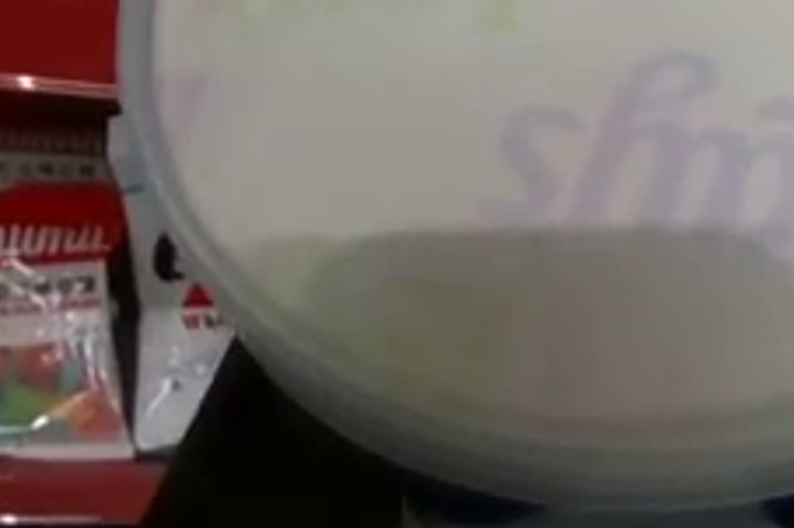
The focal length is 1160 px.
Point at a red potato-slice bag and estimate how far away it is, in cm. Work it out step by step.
Position in the image: (15, 386)
Edge pixels: (15, 190), (15, 456)
Size in pixels = 456 − 190 = 266 px
True size ≈ 16.5 cm
Distance = focal length × true size / size in pixels = 1160 × 16.5 / 266 = 72.0 cm
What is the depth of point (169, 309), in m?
0.73
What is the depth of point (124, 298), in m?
0.73
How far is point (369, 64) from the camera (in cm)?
7.4
